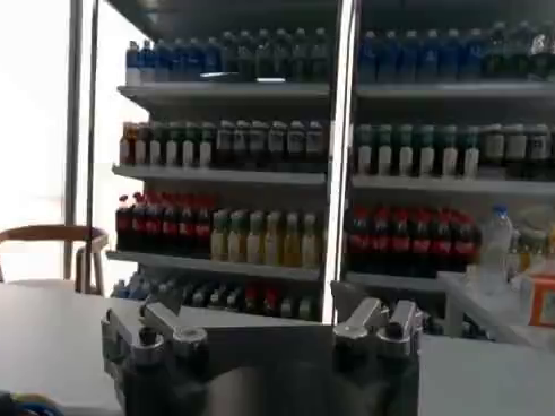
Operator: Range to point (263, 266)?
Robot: 143 centimetres
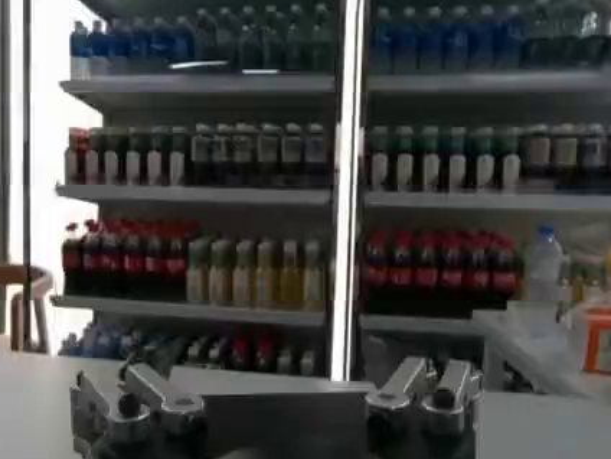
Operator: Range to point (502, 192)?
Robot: 143 centimetres
